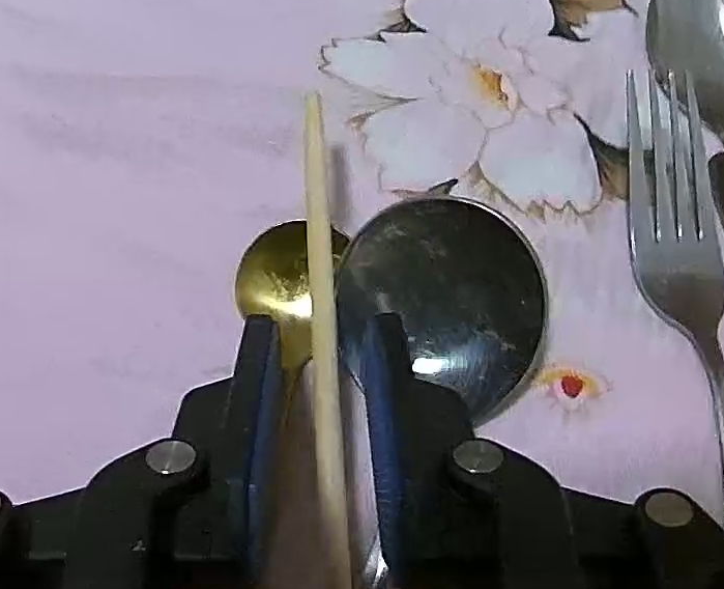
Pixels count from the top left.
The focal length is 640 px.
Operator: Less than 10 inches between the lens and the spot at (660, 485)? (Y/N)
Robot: Y
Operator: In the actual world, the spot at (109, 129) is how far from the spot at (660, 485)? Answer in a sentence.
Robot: The distance separating the spot at (109, 129) and the spot at (660, 485) is roughly 6.8 inches.
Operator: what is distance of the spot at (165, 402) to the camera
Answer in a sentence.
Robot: The spot at (165, 402) sits 5.3 inches from the camera.
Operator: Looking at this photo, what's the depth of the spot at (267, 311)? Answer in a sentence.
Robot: The range from the camera to the spot at (267, 311) is 5.2 inches.
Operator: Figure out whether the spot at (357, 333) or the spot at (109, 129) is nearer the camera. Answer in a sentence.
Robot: Comparing how far the spot at (109, 129) and the spot at (357, 333) are from the camera, the nearer is the spot at (357, 333).
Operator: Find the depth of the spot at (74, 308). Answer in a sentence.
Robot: The spot at (74, 308) appears at a camera distance of 5.8 inches.
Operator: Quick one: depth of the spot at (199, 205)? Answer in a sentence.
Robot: The spot at (199, 205) lies at roughly 6.3 inches from the camera.
